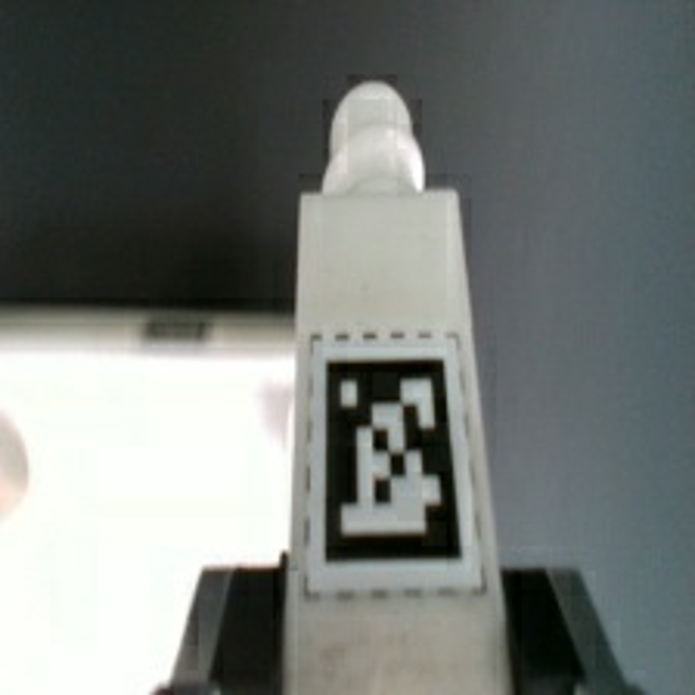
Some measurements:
Q: Tell me the distance between the camera and the point at (504, 445). No need to be exact.
A: roughly 22 centimetres
Q: Please tell me the depth of the point at (640, 535) as seen from the camera. No need to be exact.
A: roughly 23 centimetres
Q: Find the depth of the point at (650, 116). No need to be exact.
A: roughly 20 centimetres
Q: What is the distance between the camera and the point at (643, 454)? No need to be exact.
A: roughly 23 centimetres
Q: What's the distance from my viewpoint to the point at (668, 184)? No need to be exact.
A: roughly 21 centimetres
Q: What's the 3D distance the point at (640, 535) to the point at (668, 184)? No need to be exact.
A: roughly 9 centimetres
